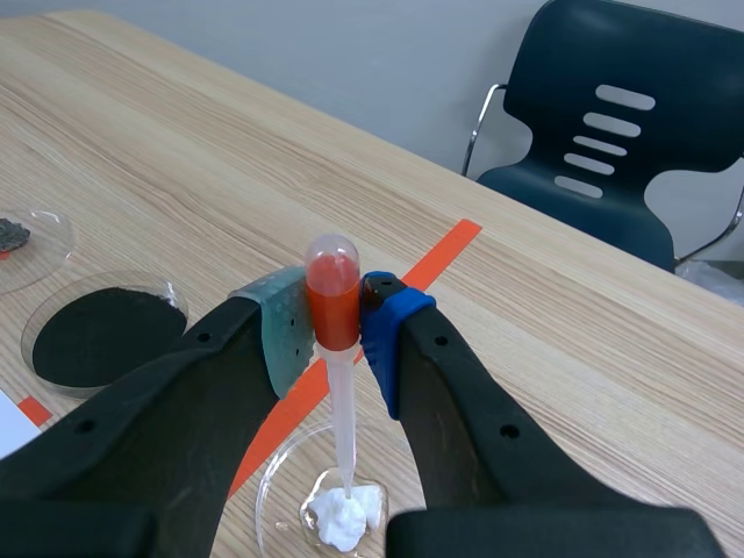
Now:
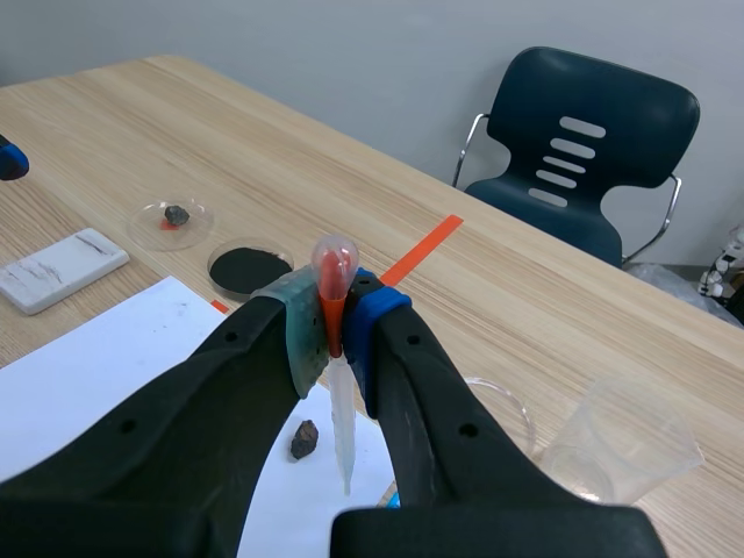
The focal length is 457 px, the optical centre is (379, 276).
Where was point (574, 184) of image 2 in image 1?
[612, 169]
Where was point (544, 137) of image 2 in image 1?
[576, 112]
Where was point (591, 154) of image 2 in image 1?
[635, 131]
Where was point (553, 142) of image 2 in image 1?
[587, 118]
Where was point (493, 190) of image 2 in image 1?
[511, 179]
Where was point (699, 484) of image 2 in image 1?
out of view
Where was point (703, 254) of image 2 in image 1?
out of view
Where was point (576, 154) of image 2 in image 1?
[615, 131]
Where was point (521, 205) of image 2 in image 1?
[546, 197]
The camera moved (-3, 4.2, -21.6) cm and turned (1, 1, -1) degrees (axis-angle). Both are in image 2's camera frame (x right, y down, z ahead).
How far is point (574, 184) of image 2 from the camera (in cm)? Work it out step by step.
Match in image 1: (612, 169)
Lens distortion: small
Without the rotation = (612, 169) rotated by (-1, -1, 1) degrees = (603, 182)
Disparity in x = 603 − 574 = 29 px
Pixels from centre = 603 − 379 = 224 px
Depth = (focal length × move right − pixels from centre × move ahead) / disparity = (457 × (-3) − 224 × (-21.6)) / 29 = (-1371 − (-4838.4)) / 29 = 3467.4 / 29 = 119.6 cm
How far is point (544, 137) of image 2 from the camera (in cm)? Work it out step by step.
Match in image 1: (576, 112)
Lens distortion: small
Without the rotation = (576, 112) rotated by (-1, -1, 1) degrees = (568, 125)
Disparity in x = 568 − 544 = 24 px
Pixels from centre = 568 − 379 = 189 px
Depth = (focal length × move right − pixels from centre × move ahead) / disparity = (457 × (-3) − 189 × (-21.6)) / 24 = (-1371 − (-4082.4)) / 24 = 2711.4 / 24 = 113.0 cm
